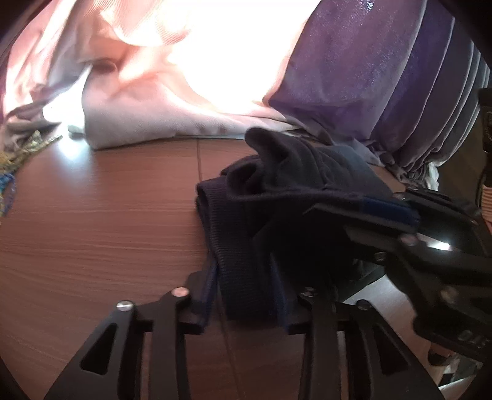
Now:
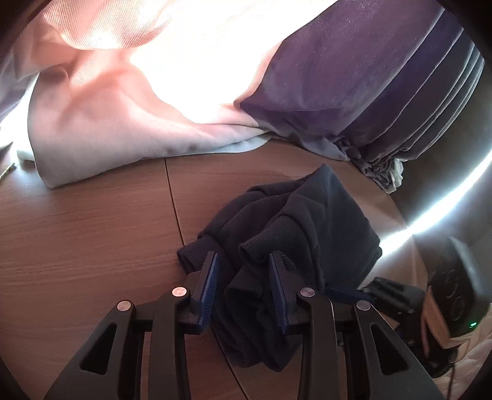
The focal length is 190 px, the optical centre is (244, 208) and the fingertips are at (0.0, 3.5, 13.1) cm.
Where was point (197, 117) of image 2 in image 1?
[228, 107]
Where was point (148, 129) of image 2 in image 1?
[183, 110]
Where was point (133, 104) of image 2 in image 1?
[171, 93]
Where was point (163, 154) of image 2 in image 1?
[195, 132]
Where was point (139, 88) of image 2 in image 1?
[177, 83]
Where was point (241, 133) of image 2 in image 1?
[269, 124]
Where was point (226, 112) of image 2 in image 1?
[255, 107]
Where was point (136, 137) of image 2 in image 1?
[172, 113]
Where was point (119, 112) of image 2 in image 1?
[159, 96]
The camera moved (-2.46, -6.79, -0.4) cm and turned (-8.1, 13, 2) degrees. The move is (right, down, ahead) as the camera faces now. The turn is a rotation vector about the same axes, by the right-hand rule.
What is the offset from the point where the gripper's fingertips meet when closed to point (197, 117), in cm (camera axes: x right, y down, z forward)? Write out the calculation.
In image 1: (228, 107)
Lens distortion: large, but it mostly cancels out here
Corrected for the turn = (228, 107) rotated by (8.1, -13, -2) degrees = (174, 64)
Disparity in y = 64 - 117 = -53 px
Pixels from centre = 64 - 208 = -144 px
Depth = (focal length * move down - pixels from centre * move ahead) / disparity = (190 * (-6.79) - (-144) * (-0.4)) / (-53) = (-1290.1 - 57.6) / (-53) = -1347.7 / (-53) = 25.4 cm
Right of the camera ≈ -6.9 cm
Down from the camera ≈ -13.6 cm
From the fingertips = (right, down, depth) - fingertips = (-6.9, -13.6, 25.4) - (0.0, 3.5, 13.1) = (-6.9, -17.1, 12.3) cm
Between the fingers? no
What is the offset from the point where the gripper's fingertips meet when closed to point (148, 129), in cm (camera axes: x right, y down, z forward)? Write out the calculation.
In image 1: (183, 110)
Lens distortion: too large to triangulate
Estimated depth ≈ 18.0 cm
Right of the camera ≈ -10.8 cm
Down from the camera ≈ -8.8 cm
From the fingertips = (right, down, depth) - fingertips = (-10.8, -8.8, 18.0) - (0.0, 3.5, 13.1) = (-10.8, -12.3, 4.9) cm
Between the fingers? no
